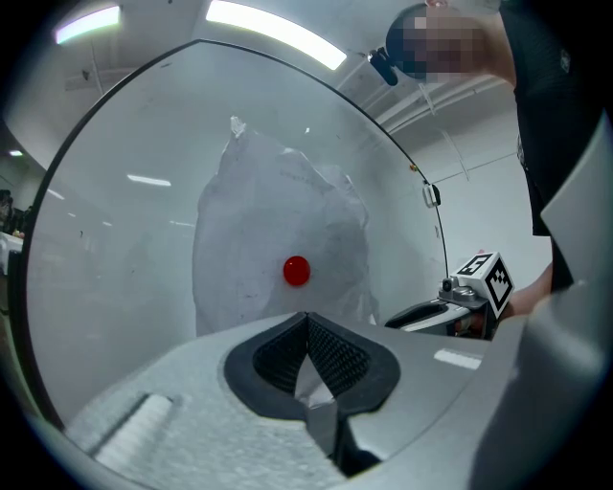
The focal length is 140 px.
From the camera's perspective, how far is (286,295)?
13.6 cm

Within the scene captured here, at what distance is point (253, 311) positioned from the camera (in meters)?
0.117

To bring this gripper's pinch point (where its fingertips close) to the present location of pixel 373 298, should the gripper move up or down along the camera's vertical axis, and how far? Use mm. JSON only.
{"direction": "down", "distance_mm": 31}

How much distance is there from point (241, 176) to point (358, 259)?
181 millimetres

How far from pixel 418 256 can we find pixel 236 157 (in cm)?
45.2

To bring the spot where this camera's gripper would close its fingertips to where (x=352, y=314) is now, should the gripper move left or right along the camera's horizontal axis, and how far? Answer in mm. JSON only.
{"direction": "right", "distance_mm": 53}

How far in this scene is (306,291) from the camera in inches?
5.83

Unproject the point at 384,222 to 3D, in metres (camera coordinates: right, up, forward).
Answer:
(0.155, 0.040, 0.264)

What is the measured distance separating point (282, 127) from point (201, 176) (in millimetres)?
142

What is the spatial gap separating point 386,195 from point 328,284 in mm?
259

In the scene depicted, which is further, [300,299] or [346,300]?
[346,300]

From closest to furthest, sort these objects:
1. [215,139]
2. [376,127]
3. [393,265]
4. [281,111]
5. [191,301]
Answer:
[191,301]
[215,139]
[281,111]
[393,265]
[376,127]

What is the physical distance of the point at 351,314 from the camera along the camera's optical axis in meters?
0.171

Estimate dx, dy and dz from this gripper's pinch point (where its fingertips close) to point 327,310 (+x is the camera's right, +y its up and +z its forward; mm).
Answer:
(16, -24, 44)

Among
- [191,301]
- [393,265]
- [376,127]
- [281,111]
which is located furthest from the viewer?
[376,127]

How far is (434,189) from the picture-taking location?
1.961 feet

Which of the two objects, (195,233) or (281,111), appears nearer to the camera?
(195,233)

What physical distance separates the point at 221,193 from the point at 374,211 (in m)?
0.243

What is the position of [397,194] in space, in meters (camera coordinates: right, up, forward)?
(0.246, 0.129, 0.340)

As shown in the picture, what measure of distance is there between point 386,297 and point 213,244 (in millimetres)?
262

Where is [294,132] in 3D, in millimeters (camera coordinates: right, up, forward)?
(-18, 171, 192)

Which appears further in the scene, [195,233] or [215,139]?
[215,139]

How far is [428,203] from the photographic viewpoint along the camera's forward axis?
54.5 cm

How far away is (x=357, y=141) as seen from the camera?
292mm

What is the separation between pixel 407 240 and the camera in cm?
31.1

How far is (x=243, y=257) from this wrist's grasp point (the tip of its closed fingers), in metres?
0.076

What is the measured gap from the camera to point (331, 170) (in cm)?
21.1
